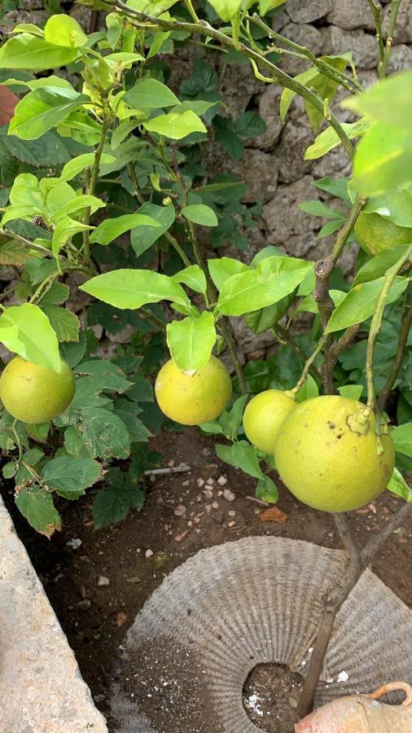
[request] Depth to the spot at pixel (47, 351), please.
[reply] 59.2 cm
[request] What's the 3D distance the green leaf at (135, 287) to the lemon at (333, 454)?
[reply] 20.9 cm
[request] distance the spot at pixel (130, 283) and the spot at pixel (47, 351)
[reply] 10.5 cm
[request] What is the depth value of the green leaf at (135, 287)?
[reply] 66.4 cm
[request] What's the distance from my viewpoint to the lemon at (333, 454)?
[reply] 57.0 cm
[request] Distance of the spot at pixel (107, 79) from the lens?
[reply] 66.7 cm
